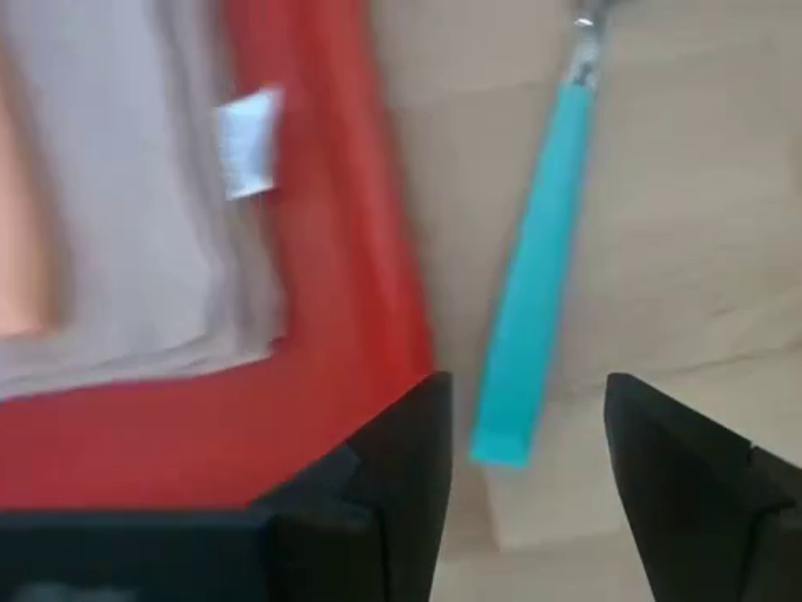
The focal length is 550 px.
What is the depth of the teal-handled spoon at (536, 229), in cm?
16.0
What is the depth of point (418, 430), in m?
0.075
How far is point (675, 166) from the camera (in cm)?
16.2
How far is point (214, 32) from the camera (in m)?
0.151
